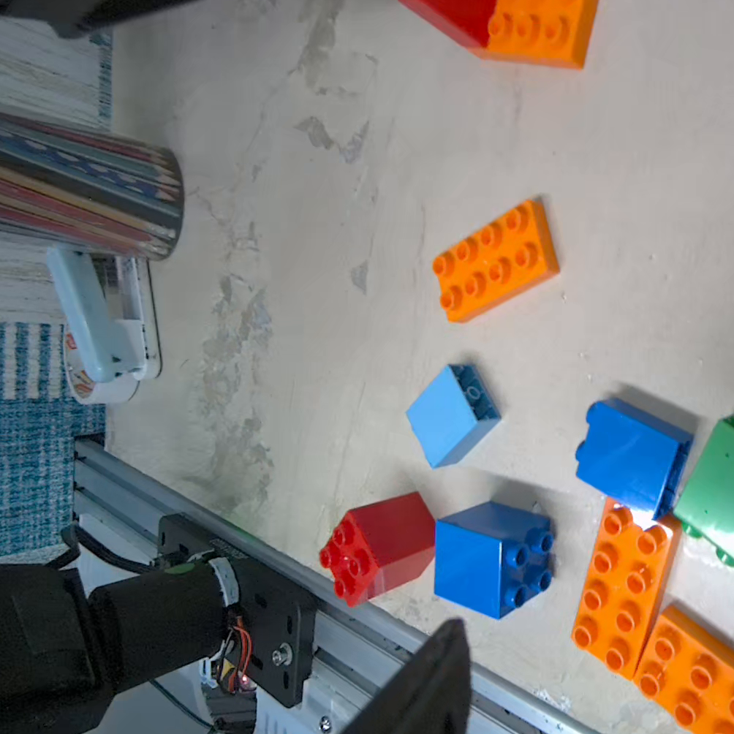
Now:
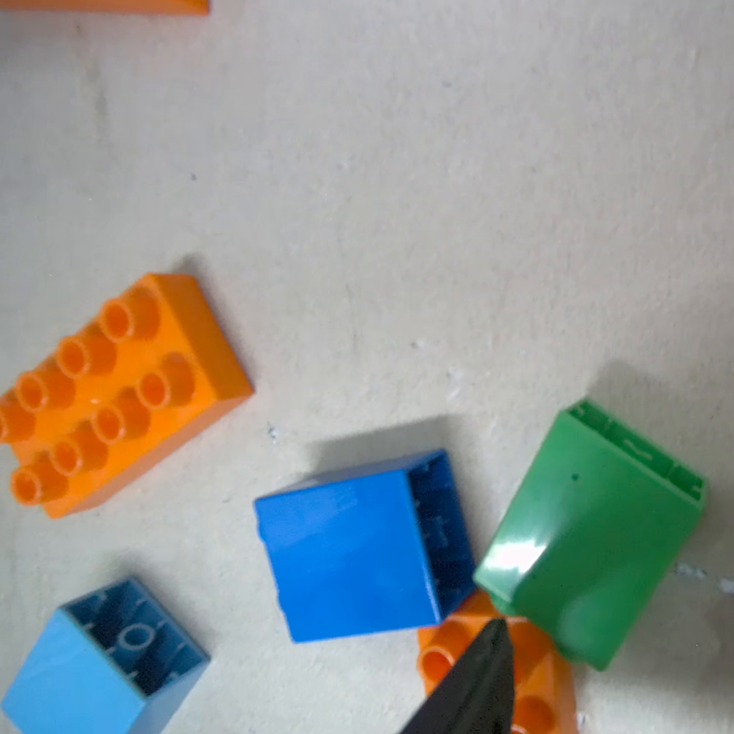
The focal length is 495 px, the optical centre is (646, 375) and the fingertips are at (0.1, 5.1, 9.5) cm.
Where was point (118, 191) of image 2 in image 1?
[516, 156]
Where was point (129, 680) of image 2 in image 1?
[471, 409]
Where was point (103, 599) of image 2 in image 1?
[461, 368]
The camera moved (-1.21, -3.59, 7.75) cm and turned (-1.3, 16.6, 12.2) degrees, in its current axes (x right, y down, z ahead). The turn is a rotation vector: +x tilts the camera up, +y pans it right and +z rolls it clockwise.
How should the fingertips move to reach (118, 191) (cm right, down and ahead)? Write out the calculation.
Match in image 1: (516, 156)
Lens distortion: small
With the camera's turn undone = (516, 156) rotated by (1.3, -16.6, -12.2) degrees = (288, 163)
Shift in x = 288 − 118 = 170 px
Pixels from centre = 288 − 646 = -358 px
Depth = (focal length × move right − pixels from centre × move ahead) ÷ shift = (495 × (-1.21) − (-358) × 7.75) ÷ 170 = (-598.95 − (-2774.5)) ÷ 170 = 2175.55 ÷ 170 = 12.8 cm
Right of the camera ≈ -13.7 cm
Down from the camera ≈ -4.5 cm
From the fingertips = (right, down, depth) − fingertips = (-13.7, -4.5, 12.8) − (0.1, 5.1, 9.5) = (-13.8, -9.6, 3.3) cm
Between the fingers? no
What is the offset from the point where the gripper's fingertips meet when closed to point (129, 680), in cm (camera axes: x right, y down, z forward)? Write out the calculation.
Match in image 1: (471, 409)
Lens distortion: small
With the camera's turn undone = (471, 409) rotated by (1.3, -16.6, -12.2) degrees = (300, 461)
Shift in y = 461 − 680 = -219 px
Pixels from centre = 461 − 375 = 86 px
Depth = (focal length × move down − pixels from centre × move ahead) ÷ shift = (495 × (-3.59) − 86 × 7.75) ÷ (-219) = (-1777.05 − 666.5) ÷ (-219) = -2443.55 ÷ (-219) = 11.2 cm
Right of the camera ≈ -11.8 cm
Down from the camera ≈ 6.5 cm
From the fingertips = (right, down, depth) − fingertips = (-11.8, 6.5, 11.2) − (0.1, 5.1, 9.5) = (-11.9, 1.4, 1.7) cm
Between the fingers? no
